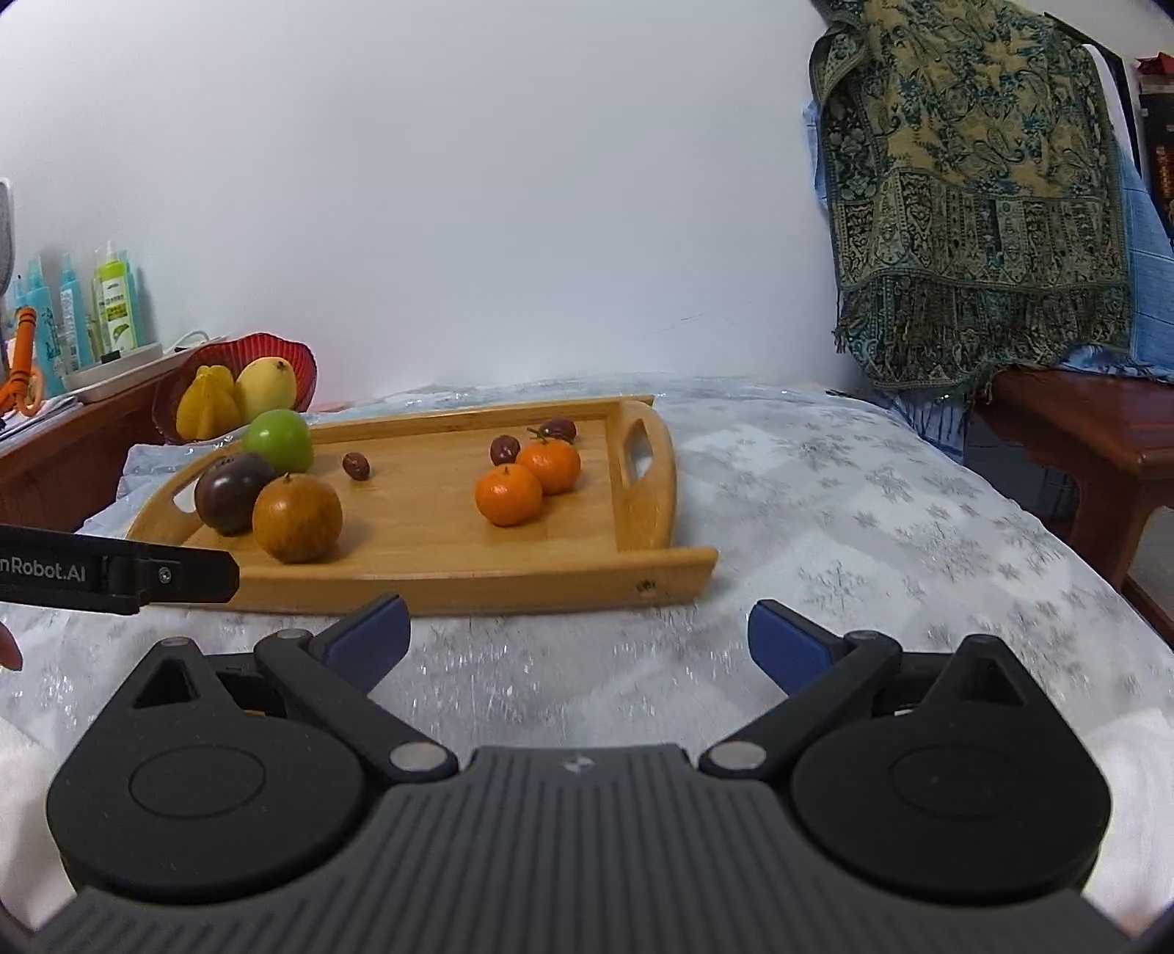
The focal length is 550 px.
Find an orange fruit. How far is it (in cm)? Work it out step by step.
Position in the image: (507, 494)
Opposite edges: (479, 510), (538, 481)
Size in the image = √((538 − 479)² + (510 − 481)²) = 66 px
Actual size ≈ 3.7 cm
Depth = focal length × actual size / size in the image = 550 × 3.7 / 66 = 30.8 cm
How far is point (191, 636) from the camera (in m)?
0.235
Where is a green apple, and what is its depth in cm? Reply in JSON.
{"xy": [279, 435], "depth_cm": 36.9}
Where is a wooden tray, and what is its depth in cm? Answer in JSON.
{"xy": [417, 538], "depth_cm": 30.3}
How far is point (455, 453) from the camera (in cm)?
42.2
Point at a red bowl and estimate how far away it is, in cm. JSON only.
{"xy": [266, 343], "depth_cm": 64.4}
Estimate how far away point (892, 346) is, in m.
0.558
